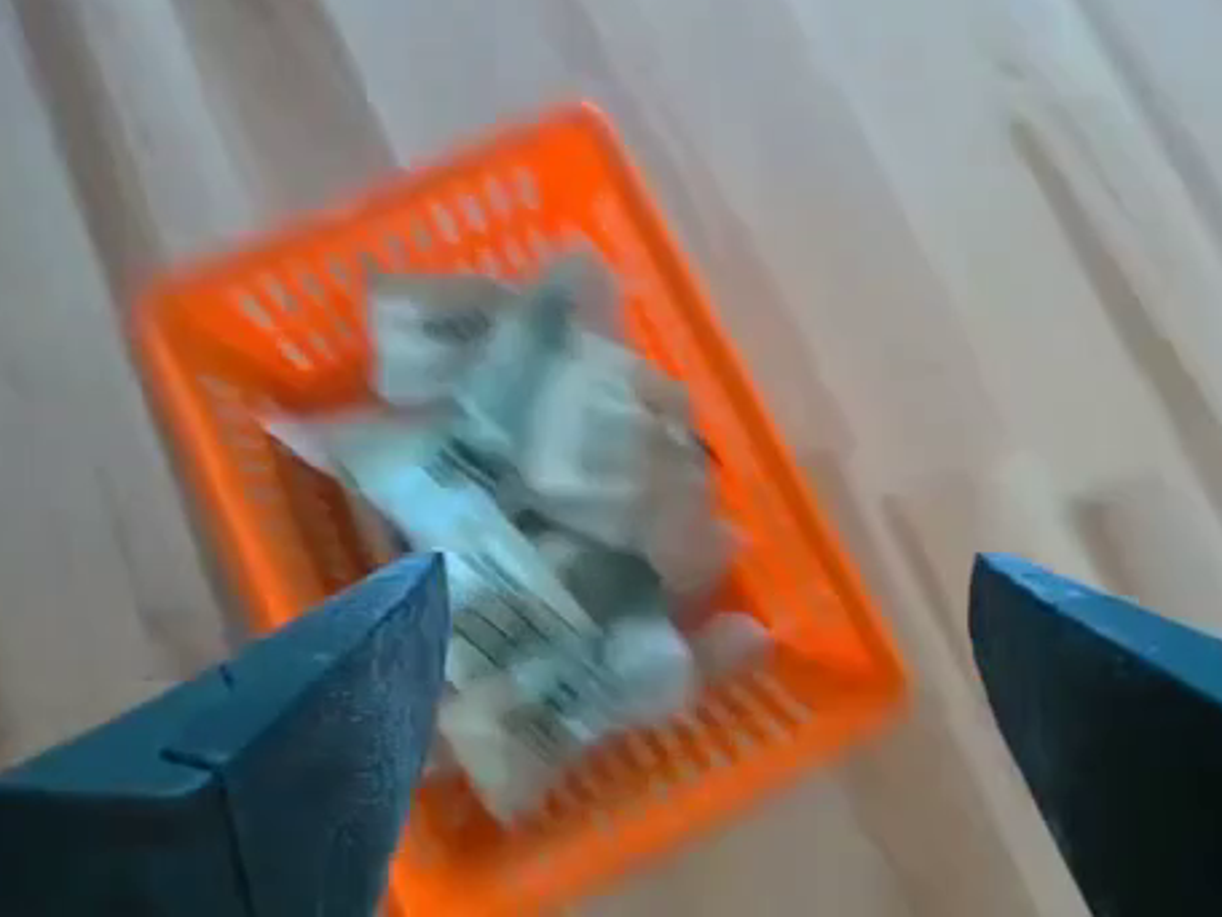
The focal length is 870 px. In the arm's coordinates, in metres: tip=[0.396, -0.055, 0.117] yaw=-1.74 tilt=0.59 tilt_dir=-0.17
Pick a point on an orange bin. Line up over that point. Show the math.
Orange bin: pixel (253, 331)
Where the gripper would land: (681, 616)
Gap right in the image ≈ -0.104 m
Gap up in the image ≈ 0.066 m
Image right, in the arm's axes = (cos(yaw), sin(yaw)) = (cos(-1.74), sin(-1.74)) = (-0.168, -0.986)
Image up, in the arm's axes = (-sin(yaw), cos(yaw)) = (0.986, -0.168)
Move = gap right × image right + gap up × image up = -0.104 × (-0.168, -0.986) + 0.066 × (0.986, -0.168) = (0.083, 0.091) m
Target = tip + move = (0.396, -0.055) + (0.083, 0.091) = (0.479, 0.036) m
Distance to move = √(0.083² + 0.091²) = 0.123 m
Lined up before moving (within 0.02 m)? 0.123 ≥ 0.02, so no
